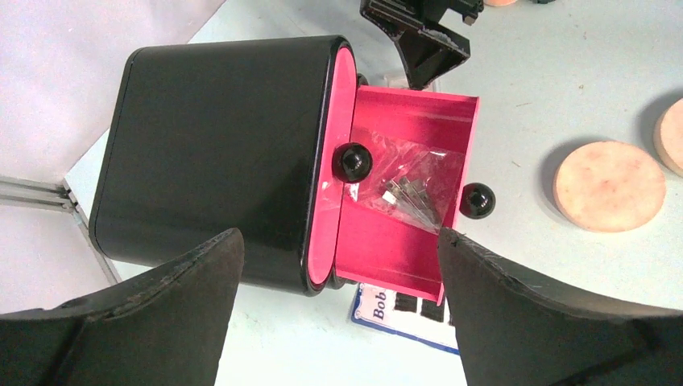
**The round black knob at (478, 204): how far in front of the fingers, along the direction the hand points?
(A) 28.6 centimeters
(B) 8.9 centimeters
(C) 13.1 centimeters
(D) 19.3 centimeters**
(B) 8.9 centimeters

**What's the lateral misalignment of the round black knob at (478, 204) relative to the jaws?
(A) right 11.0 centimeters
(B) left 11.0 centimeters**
(A) right 11.0 centimeters

